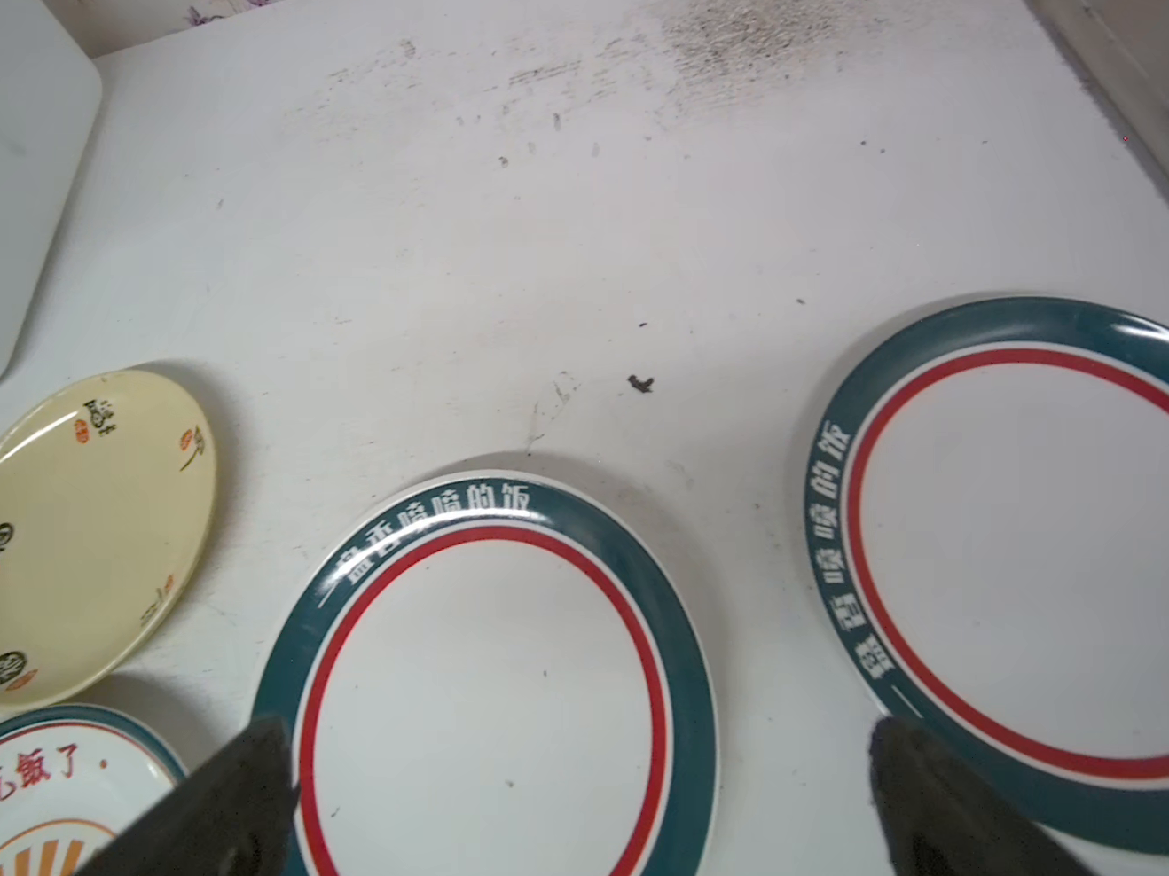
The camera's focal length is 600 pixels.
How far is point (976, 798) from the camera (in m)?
0.074
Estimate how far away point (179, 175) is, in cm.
39.6
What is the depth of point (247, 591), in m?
0.270
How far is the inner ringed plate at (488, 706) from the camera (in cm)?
22.9
